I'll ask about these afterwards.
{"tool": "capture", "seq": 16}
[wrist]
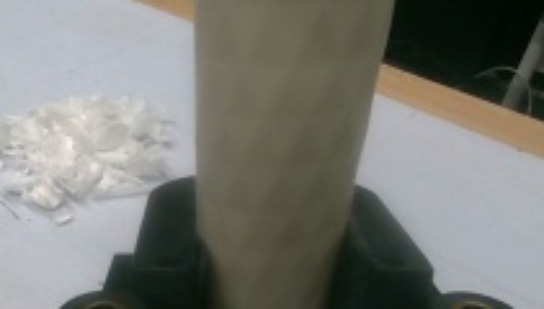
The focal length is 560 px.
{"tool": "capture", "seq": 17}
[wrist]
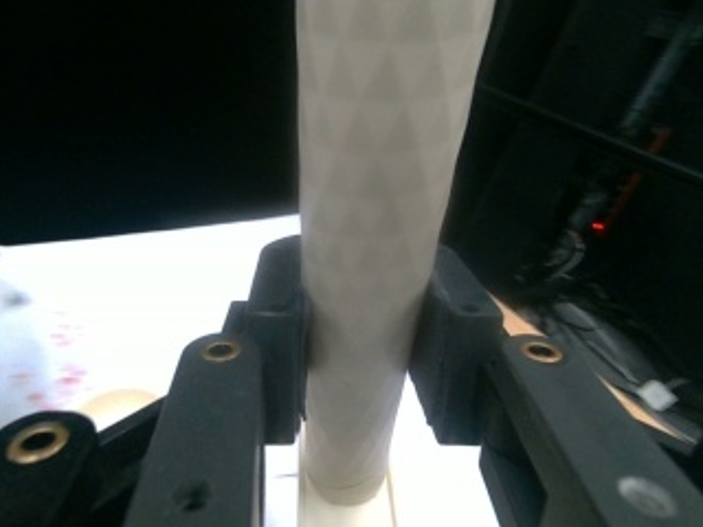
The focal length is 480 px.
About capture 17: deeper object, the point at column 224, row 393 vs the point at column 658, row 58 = point at column 658, row 58
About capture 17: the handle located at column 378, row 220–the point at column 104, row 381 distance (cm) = 27.5
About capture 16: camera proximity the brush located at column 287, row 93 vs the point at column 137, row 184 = brush located at column 287, row 93
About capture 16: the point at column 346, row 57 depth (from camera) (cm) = 6.9
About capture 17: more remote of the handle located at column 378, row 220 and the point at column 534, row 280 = point at column 534, row 280
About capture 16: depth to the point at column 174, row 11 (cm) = 62.2
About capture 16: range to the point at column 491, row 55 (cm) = 175.2
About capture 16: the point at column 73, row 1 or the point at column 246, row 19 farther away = point at column 73, row 1
